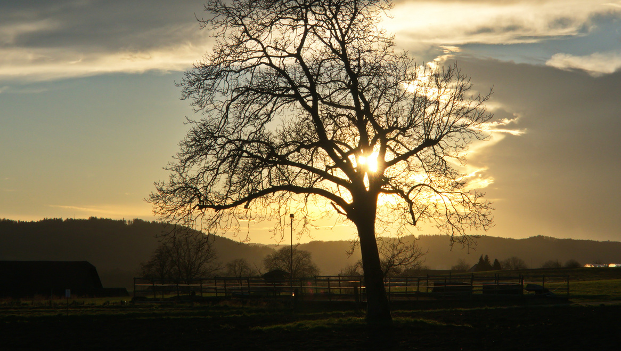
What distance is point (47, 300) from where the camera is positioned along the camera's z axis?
4747 cm

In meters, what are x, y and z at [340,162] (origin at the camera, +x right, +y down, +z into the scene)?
(1.01, -0.43, 21.68)

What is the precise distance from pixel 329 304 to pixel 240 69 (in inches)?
719

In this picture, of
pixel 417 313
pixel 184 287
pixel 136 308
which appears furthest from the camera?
pixel 184 287

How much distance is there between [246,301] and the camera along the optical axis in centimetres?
4045

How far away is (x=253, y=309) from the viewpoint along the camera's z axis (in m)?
32.4

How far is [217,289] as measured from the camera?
165 feet

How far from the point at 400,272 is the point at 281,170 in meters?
34.2

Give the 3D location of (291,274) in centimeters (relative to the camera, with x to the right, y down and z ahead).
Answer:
(-138, 725, 4838)

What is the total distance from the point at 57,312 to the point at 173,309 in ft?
18.6

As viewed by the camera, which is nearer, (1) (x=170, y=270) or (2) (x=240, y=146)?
(2) (x=240, y=146)

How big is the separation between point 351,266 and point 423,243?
3991 centimetres

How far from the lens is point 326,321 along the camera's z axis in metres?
23.0

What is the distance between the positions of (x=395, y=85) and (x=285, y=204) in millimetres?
5470

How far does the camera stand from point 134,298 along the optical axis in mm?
47166

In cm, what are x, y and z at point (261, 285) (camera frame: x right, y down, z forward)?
(-354, 800, 4810)

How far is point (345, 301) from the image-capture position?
3747 cm

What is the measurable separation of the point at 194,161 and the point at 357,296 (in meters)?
13.5

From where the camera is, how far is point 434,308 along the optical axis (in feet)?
111

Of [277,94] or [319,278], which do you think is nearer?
[277,94]

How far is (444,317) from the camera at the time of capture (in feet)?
86.2

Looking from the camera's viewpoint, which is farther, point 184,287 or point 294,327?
point 184,287

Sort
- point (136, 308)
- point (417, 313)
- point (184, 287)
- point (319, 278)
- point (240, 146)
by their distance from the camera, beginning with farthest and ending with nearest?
point (184, 287) → point (319, 278) → point (136, 308) → point (417, 313) → point (240, 146)
